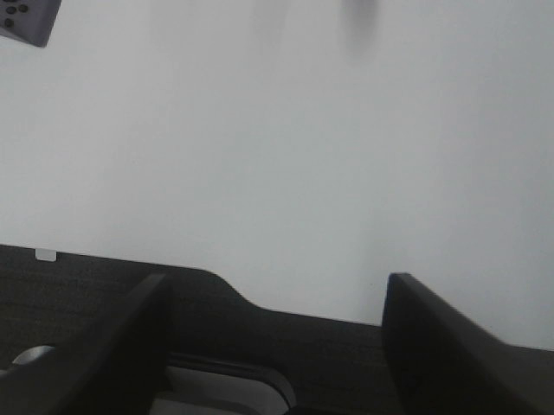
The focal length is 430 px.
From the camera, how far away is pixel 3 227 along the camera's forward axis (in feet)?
1.30

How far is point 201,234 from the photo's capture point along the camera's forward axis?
1.222 feet

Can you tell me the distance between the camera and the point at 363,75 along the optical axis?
0.38m

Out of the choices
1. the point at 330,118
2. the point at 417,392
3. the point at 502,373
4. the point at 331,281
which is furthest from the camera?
the point at 330,118

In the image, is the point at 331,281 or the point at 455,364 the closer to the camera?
the point at 455,364

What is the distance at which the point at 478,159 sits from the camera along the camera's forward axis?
1.168 feet

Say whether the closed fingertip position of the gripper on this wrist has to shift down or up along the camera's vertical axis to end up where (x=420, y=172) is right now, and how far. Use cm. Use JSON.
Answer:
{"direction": "up", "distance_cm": 4.8}

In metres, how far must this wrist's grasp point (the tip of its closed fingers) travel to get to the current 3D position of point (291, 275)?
0.24

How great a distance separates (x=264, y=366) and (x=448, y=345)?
30.1cm

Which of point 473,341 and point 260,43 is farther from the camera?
point 260,43

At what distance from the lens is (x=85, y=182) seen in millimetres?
396

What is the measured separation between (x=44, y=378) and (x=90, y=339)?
0.046 feet

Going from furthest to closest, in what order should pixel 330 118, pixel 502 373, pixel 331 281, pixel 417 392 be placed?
1. pixel 330 118
2. pixel 331 281
3. pixel 417 392
4. pixel 502 373

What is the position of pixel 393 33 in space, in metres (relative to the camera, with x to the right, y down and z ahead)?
(0.104, -0.142, 0.388)

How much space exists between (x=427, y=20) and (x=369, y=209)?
17.9 cm

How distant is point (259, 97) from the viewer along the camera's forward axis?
15.44 inches

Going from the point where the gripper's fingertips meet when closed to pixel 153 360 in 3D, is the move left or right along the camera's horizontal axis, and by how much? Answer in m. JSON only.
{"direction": "left", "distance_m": 0.029}

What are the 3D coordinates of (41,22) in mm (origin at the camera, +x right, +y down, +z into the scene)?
(-234, -169, 435)

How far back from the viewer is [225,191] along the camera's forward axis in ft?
1.24

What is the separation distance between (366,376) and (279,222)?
0.462 ft

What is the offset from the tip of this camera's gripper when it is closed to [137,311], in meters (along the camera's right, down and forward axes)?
(-0.030, -0.006, -0.027)

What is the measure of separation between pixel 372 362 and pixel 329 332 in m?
0.04

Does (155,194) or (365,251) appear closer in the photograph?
(365,251)

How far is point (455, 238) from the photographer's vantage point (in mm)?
346

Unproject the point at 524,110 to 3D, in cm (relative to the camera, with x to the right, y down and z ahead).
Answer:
(20.3, -6.8, 36.0)

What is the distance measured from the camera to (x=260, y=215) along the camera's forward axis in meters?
0.37

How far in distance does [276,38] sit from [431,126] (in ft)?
0.53
